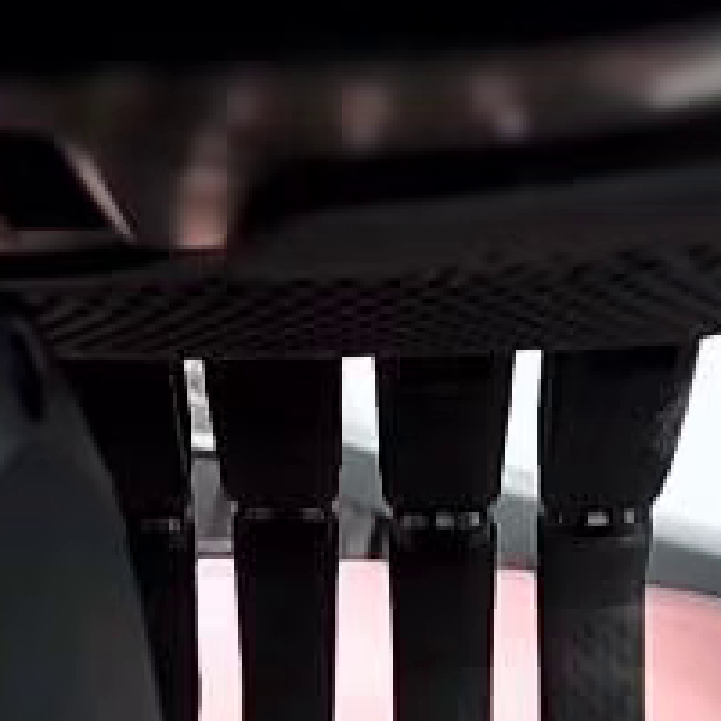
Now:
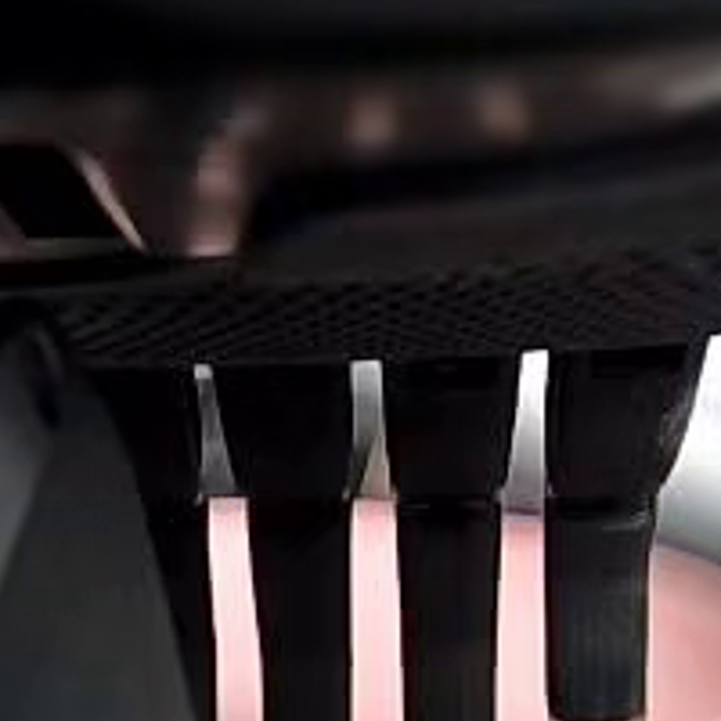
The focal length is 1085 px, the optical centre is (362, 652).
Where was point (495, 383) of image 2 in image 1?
on the gripper
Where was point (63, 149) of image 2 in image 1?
on the gripper
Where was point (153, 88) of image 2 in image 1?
on the gripper
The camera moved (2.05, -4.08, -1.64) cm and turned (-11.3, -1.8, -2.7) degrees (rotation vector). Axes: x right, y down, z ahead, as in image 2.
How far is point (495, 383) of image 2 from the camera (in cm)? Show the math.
In image 1: it moves with the camera, so can't triangulate
Depth: about 12.6 cm
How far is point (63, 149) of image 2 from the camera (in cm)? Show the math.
In image 1: it moves with the camera, so can't triangulate
Depth: about 5.1 cm
